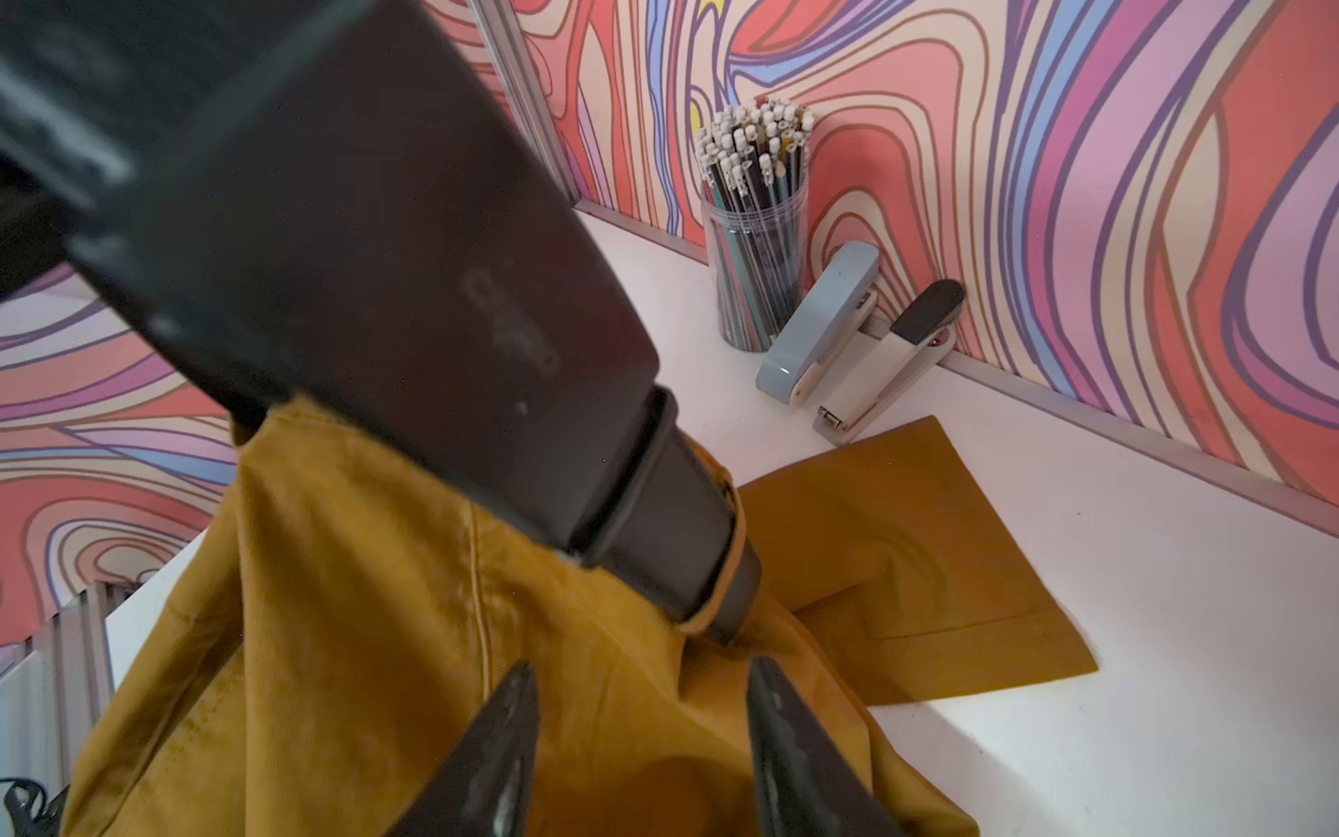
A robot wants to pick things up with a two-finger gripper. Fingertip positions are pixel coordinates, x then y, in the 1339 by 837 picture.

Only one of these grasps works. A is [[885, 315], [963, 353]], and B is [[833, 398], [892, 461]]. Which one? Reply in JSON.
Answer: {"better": "A", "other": "off_balance"}

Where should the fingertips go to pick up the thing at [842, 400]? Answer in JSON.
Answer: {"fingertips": [[846, 357], [909, 412]]}

